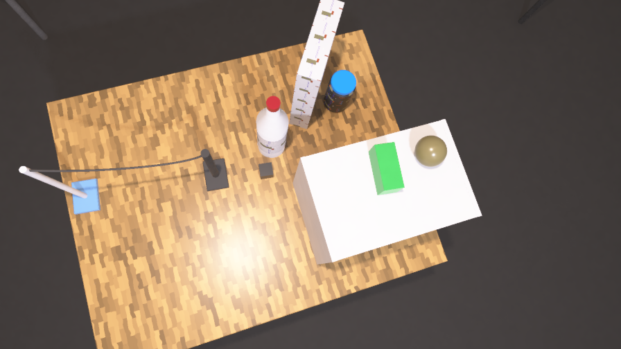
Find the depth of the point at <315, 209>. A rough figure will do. 89 cm
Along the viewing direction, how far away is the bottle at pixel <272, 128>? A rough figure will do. 97 cm
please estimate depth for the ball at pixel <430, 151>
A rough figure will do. 87 cm
